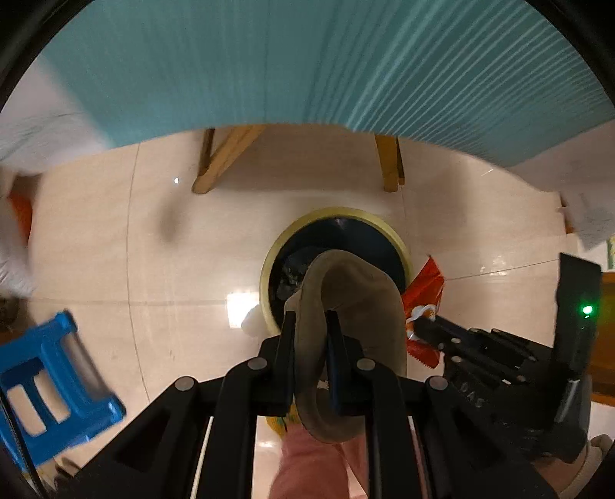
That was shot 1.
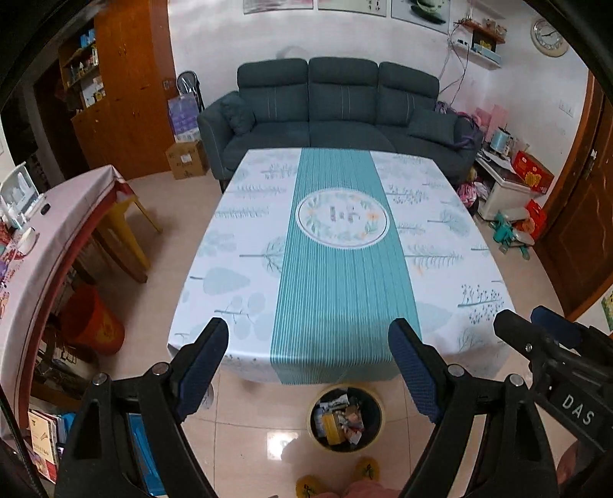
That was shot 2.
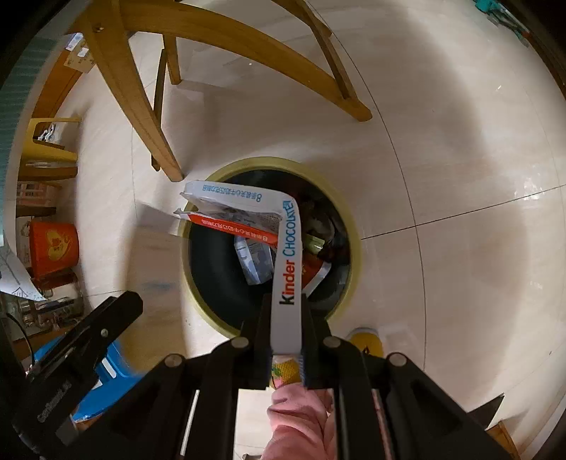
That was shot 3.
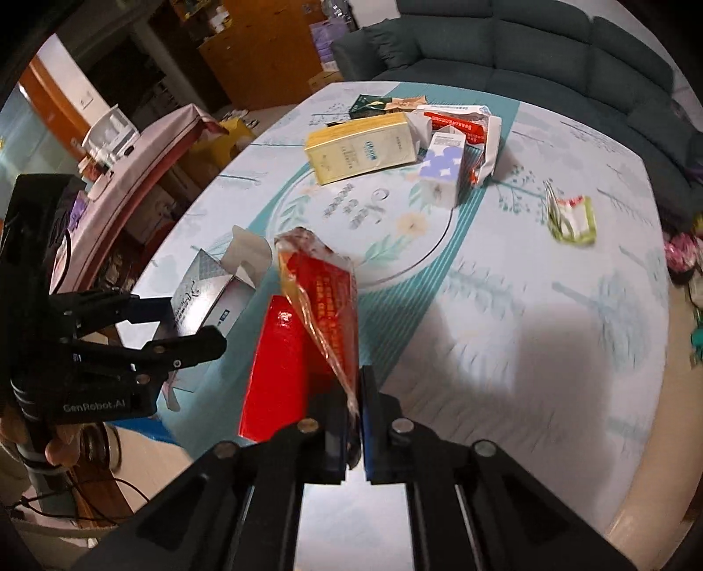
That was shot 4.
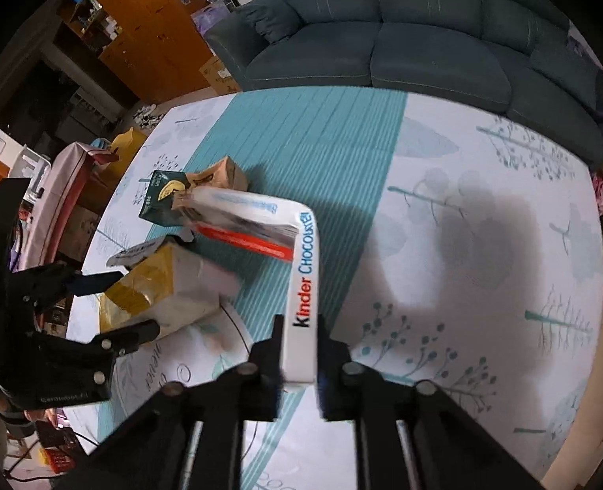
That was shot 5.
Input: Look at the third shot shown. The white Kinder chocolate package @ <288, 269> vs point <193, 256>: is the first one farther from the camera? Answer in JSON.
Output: {"estimate": false}
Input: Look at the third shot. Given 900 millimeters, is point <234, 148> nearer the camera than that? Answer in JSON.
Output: {"estimate": true}
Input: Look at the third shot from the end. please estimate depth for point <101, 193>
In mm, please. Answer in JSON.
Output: {"estimate_mm": 663}
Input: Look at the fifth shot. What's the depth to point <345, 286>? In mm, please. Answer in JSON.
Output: {"estimate_mm": 156}
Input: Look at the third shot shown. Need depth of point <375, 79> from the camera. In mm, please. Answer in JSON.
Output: {"estimate_mm": 403}
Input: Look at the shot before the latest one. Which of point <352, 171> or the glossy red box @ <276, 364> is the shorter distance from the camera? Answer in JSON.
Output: {"estimate": "glossy red box @ <276, 364>"}
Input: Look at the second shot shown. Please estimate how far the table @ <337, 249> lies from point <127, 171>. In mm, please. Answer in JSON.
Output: {"estimate_mm": 2736}
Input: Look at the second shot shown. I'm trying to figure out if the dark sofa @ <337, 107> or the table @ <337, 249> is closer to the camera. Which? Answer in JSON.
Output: {"estimate": "table"}
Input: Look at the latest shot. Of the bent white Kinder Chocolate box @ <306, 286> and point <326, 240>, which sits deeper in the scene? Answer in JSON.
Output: {"estimate": "point <326, 240>"}
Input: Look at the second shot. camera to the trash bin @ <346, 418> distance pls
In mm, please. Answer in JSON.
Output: {"estimate_mm": 646}
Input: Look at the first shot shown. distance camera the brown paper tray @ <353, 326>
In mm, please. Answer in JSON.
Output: {"estimate_mm": 147}
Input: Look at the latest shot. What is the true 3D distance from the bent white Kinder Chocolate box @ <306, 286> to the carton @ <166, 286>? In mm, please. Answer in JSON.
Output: {"estimate_mm": 93}
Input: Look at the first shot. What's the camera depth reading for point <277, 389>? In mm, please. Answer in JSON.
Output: {"estimate_mm": 67}
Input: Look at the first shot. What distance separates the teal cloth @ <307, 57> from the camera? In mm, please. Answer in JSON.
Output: {"estimate_mm": 54}
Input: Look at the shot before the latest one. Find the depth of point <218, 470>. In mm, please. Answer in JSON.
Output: {"estimate_mm": 57}
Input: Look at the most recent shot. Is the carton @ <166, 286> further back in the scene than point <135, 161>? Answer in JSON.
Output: {"estimate": false}
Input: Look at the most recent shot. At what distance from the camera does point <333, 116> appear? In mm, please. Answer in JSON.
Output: {"estimate_mm": 216}
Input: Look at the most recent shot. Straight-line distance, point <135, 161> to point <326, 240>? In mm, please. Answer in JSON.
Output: {"estimate_mm": 371}
